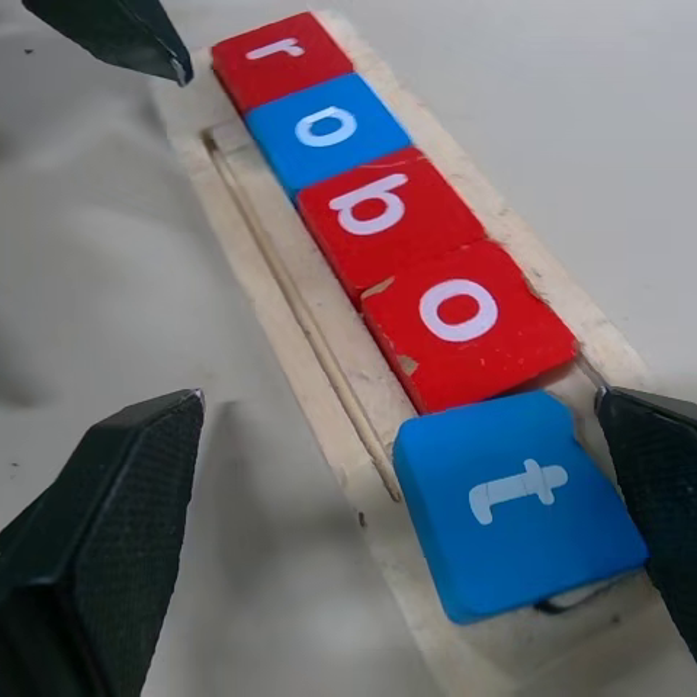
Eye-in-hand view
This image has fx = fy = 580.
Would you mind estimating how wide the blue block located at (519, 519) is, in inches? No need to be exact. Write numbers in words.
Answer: one inch
